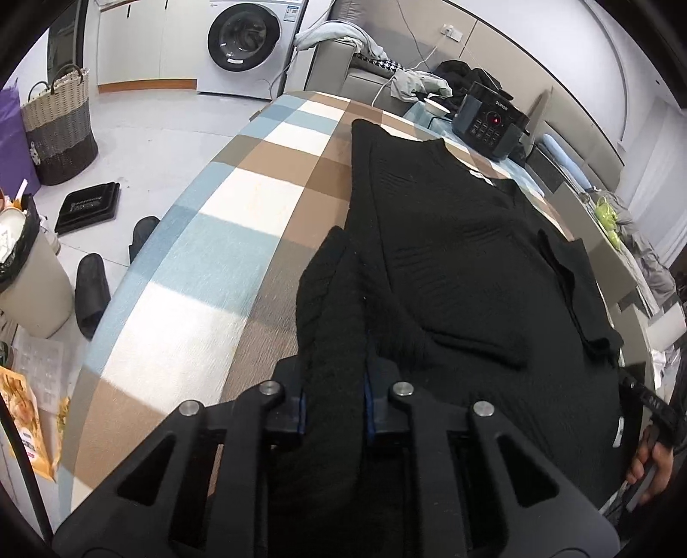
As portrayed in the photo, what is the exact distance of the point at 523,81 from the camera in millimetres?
1799

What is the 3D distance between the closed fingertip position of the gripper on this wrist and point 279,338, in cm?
3.9

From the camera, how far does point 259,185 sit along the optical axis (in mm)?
228

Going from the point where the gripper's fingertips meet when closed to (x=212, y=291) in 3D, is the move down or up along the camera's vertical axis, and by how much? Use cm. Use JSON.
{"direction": "up", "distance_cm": 2.3}

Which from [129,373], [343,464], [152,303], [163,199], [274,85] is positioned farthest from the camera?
[274,85]

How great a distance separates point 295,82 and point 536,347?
1.969 metres

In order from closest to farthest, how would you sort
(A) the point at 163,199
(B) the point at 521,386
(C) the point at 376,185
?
(B) the point at 521,386
(C) the point at 376,185
(A) the point at 163,199

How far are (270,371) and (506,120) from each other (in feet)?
3.591

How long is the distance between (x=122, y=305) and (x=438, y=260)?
24.0 cm

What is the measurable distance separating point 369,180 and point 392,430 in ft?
0.753

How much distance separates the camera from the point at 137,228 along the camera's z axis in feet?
2.363

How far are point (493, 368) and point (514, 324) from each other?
0.059 m

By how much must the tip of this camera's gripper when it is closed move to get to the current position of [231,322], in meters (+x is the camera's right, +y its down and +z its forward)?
(-0.061, -0.006, 0.018)

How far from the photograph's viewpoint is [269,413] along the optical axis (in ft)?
0.233

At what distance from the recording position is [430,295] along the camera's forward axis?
0.192 metres

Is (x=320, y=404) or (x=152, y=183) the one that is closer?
(x=320, y=404)

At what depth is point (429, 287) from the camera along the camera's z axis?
19.7cm

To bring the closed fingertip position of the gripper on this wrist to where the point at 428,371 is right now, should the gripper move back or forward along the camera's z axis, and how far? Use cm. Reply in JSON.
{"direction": "forward", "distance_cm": 2.9}

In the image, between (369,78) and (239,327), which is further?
(369,78)

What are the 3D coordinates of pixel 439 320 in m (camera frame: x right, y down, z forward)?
(0.076, 0.035, 0.183)

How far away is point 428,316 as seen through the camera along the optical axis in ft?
0.597

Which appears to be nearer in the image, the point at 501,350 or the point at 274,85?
the point at 501,350

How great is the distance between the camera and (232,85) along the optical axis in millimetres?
1530

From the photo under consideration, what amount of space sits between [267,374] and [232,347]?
0.025 m

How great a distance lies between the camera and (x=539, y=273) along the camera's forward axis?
0.874ft

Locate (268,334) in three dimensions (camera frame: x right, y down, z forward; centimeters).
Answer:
(-3.9, 3.6, 15.2)

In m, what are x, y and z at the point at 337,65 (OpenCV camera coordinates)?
(0.012, -1.211, 1.215)
